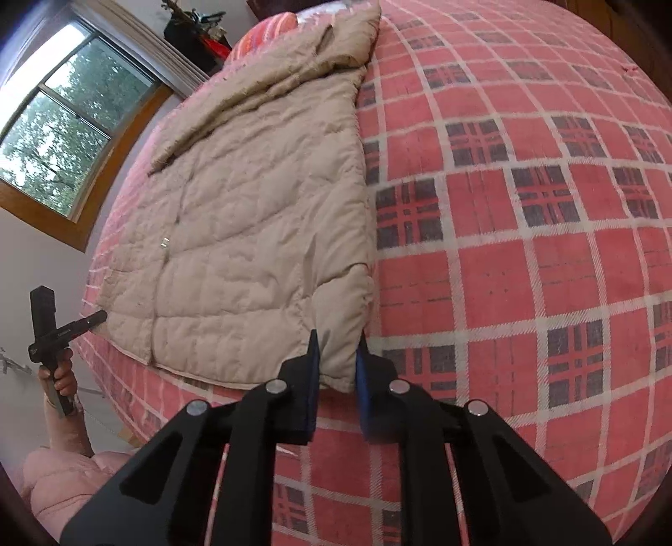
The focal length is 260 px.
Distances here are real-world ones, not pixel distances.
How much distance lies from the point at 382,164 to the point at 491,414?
15.2cm

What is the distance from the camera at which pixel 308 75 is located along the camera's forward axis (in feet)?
0.732

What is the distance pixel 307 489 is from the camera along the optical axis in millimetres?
113

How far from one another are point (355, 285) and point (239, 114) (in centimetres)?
30.2

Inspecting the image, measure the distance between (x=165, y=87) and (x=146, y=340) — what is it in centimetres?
217.5

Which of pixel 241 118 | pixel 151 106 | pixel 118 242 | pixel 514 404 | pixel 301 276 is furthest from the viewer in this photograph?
pixel 151 106

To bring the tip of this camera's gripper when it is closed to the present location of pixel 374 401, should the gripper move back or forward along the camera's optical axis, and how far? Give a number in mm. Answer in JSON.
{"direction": "back", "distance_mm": 55}

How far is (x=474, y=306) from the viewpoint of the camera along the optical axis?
11.1cm

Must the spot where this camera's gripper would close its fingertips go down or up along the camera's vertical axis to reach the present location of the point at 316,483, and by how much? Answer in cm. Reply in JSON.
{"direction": "down", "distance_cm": 8.5}

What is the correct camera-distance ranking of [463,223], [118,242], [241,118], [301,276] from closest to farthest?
[463,223]
[301,276]
[241,118]
[118,242]

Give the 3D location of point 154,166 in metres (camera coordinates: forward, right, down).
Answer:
(0.356, -0.342, -0.203)

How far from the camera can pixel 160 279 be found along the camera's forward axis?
0.806ft

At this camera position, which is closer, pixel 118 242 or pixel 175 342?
pixel 175 342

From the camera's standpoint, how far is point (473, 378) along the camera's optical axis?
0.335ft

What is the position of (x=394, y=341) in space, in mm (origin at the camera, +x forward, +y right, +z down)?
(124, 28, 33)

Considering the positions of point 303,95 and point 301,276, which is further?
point 303,95

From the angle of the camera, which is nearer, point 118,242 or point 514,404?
point 514,404

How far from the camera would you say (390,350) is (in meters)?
0.123

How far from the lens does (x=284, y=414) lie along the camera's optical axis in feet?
0.227

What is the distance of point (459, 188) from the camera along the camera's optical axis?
0.130 metres

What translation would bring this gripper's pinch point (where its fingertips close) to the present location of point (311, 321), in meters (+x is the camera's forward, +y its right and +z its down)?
(0.008, -0.016, -0.011)

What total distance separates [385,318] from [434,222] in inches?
2.30

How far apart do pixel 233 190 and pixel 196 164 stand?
133mm

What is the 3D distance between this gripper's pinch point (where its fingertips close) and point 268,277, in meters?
0.069

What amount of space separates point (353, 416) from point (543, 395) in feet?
0.325

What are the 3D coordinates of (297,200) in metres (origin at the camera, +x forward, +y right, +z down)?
(0.171, -0.028, -0.052)

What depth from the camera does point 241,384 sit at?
0.153 meters
